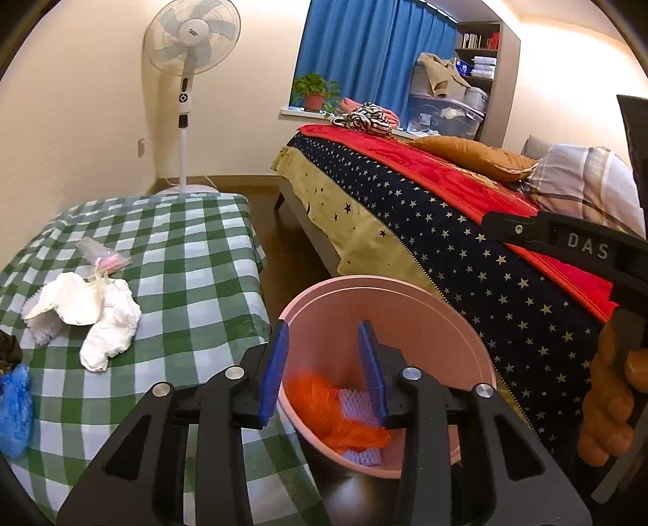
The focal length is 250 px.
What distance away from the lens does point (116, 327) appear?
164 millimetres

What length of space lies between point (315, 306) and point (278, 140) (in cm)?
136.6

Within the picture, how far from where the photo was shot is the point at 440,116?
175.8 centimetres

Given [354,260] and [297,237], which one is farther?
[297,237]

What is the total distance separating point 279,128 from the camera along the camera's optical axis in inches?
52.15

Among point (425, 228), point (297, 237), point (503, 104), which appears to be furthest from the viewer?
point (503, 104)

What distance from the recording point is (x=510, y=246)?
22.5cm

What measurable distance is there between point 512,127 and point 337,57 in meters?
1.891

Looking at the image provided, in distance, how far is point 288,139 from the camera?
139.4 centimetres

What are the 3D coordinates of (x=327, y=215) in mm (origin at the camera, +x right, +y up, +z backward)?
(9, 126, -630)

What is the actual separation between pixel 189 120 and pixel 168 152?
22.3cm

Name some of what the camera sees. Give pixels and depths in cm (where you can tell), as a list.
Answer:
- pink bin (405, 291): 32.9 cm
- clear wrapper (105, 254)
- orange plastic bag (324, 400)
- checked table (182, 242): 30.5 cm

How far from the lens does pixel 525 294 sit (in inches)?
7.99

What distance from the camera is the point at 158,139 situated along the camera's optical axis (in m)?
1.055

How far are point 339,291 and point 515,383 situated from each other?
9.98 inches

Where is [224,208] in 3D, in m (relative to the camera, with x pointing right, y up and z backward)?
(-0.171, 0.096, -0.400)

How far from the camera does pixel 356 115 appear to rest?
784 millimetres

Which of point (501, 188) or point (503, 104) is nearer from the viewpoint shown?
point (501, 188)
